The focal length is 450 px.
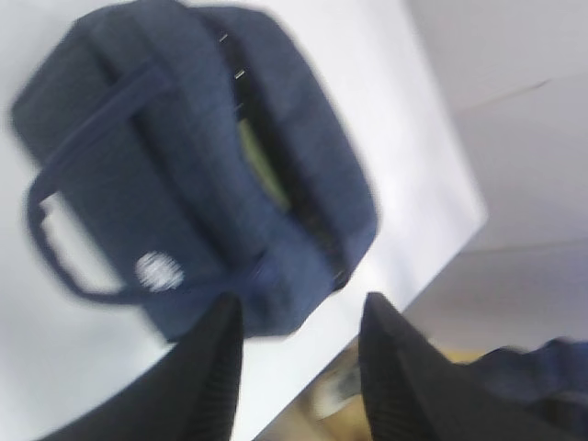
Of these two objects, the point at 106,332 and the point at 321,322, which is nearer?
the point at 106,332

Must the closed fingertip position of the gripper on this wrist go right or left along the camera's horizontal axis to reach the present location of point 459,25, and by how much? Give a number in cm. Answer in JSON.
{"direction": "right", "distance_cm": 25.5}

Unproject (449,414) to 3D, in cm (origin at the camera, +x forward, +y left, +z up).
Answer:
(6.7, -2.3, -3.1)

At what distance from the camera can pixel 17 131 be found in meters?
0.307

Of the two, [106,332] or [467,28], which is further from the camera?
[467,28]

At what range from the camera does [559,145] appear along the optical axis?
0.709 metres

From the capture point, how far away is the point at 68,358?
343 mm

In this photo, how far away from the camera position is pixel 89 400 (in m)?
0.356

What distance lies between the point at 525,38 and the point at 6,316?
71.5 centimetres

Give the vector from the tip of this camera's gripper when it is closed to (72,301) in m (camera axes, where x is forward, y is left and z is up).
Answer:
(0.226, 0.171, -0.038)

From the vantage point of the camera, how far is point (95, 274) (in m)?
0.342

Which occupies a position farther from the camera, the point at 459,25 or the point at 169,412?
the point at 459,25

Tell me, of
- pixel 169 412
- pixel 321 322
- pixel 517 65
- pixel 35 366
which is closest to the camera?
pixel 169 412

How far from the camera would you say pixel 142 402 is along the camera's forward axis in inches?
2.80

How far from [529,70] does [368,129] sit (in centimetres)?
27.3

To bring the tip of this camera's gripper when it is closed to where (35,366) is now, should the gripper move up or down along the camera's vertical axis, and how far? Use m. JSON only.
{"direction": "down", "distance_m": 0.078}

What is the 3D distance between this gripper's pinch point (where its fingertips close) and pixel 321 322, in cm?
43.2

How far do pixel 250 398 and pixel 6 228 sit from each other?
0.918 ft

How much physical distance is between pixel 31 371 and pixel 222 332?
294 mm

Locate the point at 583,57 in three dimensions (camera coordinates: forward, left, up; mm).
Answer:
(635, -403, 206)

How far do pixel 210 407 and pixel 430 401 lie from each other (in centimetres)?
3.9

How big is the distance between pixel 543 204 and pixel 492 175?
0.092 meters

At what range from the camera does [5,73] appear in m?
0.309

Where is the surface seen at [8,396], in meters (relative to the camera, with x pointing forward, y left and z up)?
(0.304, 0.191, -0.128)

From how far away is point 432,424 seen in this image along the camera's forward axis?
64 mm

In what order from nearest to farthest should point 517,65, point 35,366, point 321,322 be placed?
point 35,366 < point 321,322 < point 517,65

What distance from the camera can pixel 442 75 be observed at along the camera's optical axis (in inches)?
30.02
